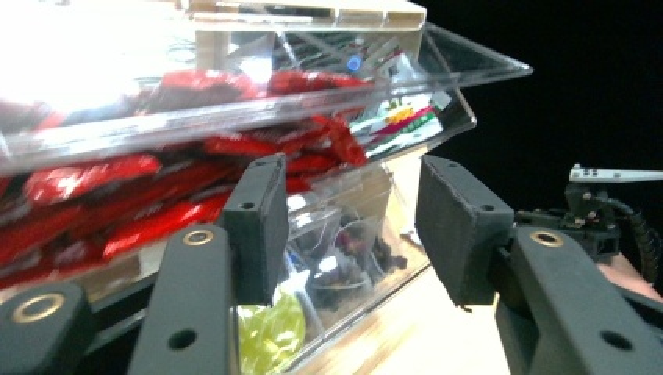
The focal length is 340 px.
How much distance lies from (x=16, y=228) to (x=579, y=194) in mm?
425

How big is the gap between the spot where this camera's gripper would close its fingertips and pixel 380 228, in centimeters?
21.4

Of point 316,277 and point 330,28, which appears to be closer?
point 330,28

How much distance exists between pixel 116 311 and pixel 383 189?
0.854 feet

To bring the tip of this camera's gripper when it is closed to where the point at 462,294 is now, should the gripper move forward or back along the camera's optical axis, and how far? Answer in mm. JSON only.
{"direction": "back", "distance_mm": 28}

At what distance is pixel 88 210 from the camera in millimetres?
87

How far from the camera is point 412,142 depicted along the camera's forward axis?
0.673 feet

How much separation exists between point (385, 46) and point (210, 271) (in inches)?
8.51

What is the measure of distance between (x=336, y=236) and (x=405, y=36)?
16.9 centimetres

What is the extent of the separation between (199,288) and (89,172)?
50mm

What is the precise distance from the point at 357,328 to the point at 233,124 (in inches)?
10.74

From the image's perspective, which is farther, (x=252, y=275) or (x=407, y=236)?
(x=407, y=236)

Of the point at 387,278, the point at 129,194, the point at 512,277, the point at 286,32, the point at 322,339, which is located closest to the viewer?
the point at 512,277

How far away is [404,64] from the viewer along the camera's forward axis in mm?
239

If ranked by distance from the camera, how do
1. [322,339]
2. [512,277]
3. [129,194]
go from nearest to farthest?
[512,277], [129,194], [322,339]

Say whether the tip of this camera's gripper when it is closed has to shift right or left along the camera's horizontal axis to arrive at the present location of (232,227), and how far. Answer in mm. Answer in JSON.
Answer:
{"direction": "left", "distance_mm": 33}

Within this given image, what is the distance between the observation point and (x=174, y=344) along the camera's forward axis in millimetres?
51

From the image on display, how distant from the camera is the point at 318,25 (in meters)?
0.196

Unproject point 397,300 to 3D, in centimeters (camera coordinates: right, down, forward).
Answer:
(7.0, 11.9, 35.6)

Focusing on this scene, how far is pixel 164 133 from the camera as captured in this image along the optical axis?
0.306 feet

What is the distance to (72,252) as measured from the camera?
89 mm

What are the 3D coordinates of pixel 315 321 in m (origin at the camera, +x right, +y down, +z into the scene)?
(-0.011, 0.089, 0.226)

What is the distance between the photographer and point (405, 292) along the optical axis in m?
0.367

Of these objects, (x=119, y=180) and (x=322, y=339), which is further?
(x=322, y=339)

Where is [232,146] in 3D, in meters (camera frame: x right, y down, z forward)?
(-0.031, -0.013, 0.107)

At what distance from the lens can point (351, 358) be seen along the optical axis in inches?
11.77

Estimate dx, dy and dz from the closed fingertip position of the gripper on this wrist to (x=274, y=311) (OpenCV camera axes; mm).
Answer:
(-46, 76, 101)
